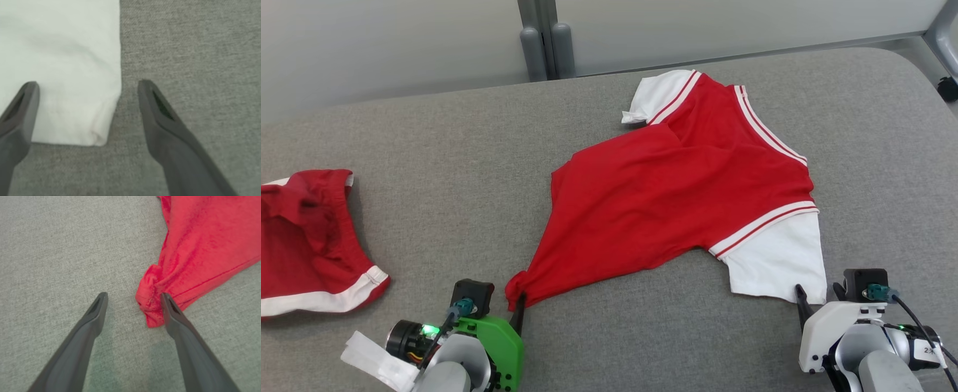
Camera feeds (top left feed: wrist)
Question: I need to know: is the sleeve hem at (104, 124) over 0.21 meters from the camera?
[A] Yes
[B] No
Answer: [B] No

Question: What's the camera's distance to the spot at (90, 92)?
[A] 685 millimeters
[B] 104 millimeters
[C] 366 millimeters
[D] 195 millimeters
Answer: [B] 104 millimeters

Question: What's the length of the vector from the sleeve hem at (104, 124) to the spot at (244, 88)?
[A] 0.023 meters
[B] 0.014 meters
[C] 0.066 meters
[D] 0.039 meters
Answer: [C] 0.066 meters

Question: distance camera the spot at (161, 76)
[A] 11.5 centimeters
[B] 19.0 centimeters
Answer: [A] 11.5 centimeters

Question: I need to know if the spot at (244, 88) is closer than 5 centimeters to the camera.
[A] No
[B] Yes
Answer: [A] No

